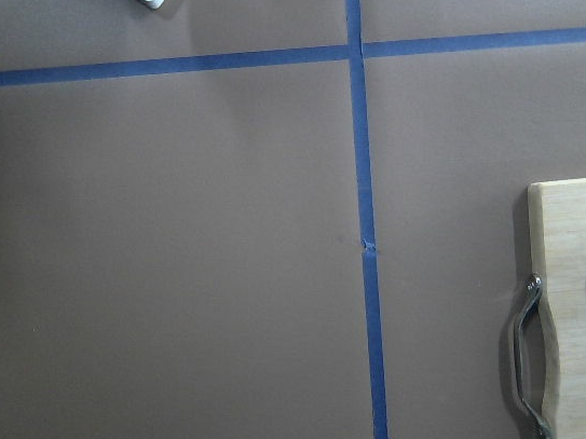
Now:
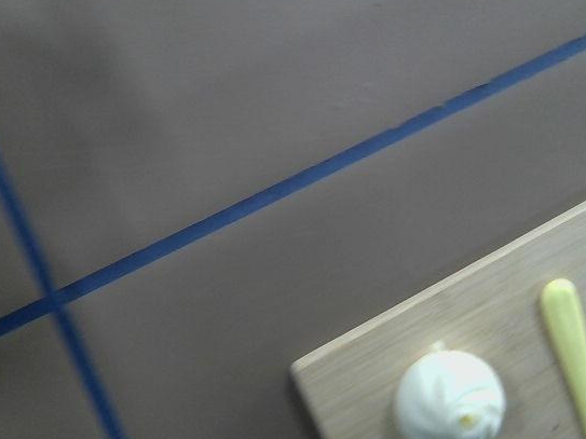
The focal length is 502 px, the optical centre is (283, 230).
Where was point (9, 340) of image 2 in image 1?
[307, 69]
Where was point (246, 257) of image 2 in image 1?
[526, 79]
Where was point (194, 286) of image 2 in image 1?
[474, 86]
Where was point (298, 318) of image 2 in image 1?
[548, 149]
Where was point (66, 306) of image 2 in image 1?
[364, 60]
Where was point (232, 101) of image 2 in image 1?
out of view
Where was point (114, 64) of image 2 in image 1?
out of view
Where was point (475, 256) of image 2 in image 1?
out of view
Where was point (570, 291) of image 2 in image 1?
out of view
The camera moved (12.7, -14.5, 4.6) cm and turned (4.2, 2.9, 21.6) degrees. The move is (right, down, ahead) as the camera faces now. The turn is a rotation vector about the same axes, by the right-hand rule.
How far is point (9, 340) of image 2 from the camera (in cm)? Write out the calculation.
Same point in image 1: (307, 69)
Lens distortion: small
Corrected for the turn = (307, 69) rotated by (-4.2, -2.9, -21.6) degrees = (229, 115)
Parallax in y = 115 - 340 = -225 px
Pixels from centre = 115 - 230 = -115 px
Depth = (focal length * move down - pixels from centre * move ahead) / parallax = (502 * (-14.5) - (-115) * 4.6) / (-225) = (-7279 - (-529)) / (-225) = -6750 / (-225) = 30.0 cm
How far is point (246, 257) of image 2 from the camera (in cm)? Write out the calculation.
Same point in image 1: (526, 79)
Lens distortion: small
Corrected for the turn = (526, 79) rotated by (-4.2, -2.9, -21.6) degrees = (428, 50)
Parallax in y = 50 - 257 = -207 px
Pixels from centre = 50 - 230 = -180 px
Depth = (focal length * move down - pixels from centre * move ahead) / parallax = (502 * (-14.5) - (-180) * 4.6) / (-207) = (-7279 - (-828)) / (-207) = -6451 / (-207) = 31.2 cm
